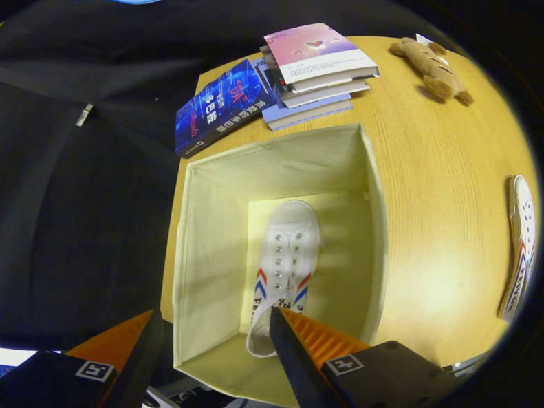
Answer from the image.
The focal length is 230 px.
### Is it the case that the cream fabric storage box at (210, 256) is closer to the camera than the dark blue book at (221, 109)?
yes

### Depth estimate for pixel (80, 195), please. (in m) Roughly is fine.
Pixel (80, 195) sits about 0.56m away.

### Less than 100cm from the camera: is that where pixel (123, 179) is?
yes

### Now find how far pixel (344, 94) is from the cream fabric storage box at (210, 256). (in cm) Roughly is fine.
They're about 37cm apart.

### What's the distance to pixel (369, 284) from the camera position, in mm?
The depth is 277mm.

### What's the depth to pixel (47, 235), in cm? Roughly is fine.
Pixel (47, 235) sits about 44cm away.

